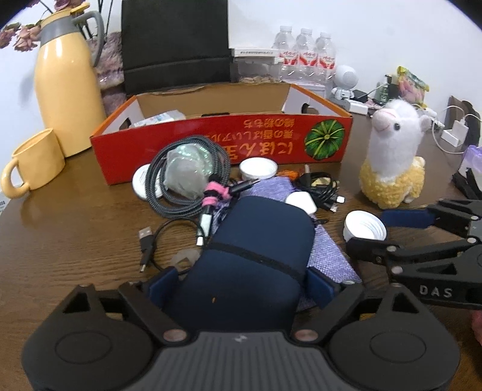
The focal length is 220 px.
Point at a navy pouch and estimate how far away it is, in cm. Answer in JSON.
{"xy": [246, 278], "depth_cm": 12.3}
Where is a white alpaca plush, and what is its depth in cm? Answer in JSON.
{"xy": [392, 174], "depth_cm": 18.3}
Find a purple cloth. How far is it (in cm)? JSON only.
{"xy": [327, 257], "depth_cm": 17.0}
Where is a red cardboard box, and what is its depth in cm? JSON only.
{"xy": [261, 120], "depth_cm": 23.2}
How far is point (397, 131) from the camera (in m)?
0.156
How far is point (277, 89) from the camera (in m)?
0.410
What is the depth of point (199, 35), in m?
0.370
